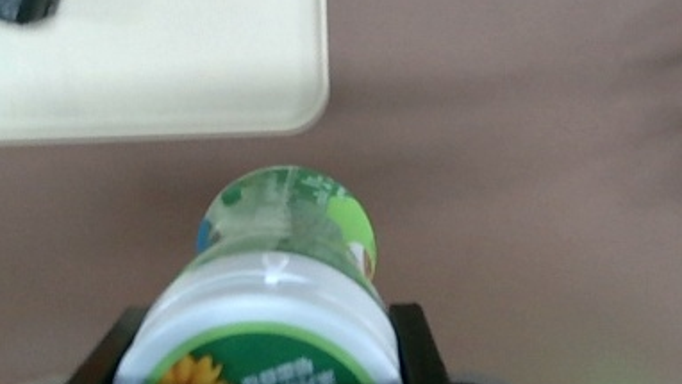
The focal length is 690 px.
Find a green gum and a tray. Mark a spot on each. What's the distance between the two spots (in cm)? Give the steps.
Green gum: pixel (266, 354), depth: about 11.5 cm
Tray: pixel (188, 22), depth: about 49.1 cm
Difference in the image plane: about 12.7 cm
Depth difference = 49.1 - 11.5 = 37.6 cm
Total distance = sqrt(difference in the image plane^2 + depth difference^2) = sqrt(12.7^2 + 37.6^2) = 39.7 cm
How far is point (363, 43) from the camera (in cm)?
49.9
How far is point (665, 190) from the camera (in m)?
0.53
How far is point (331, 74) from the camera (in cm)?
50.4
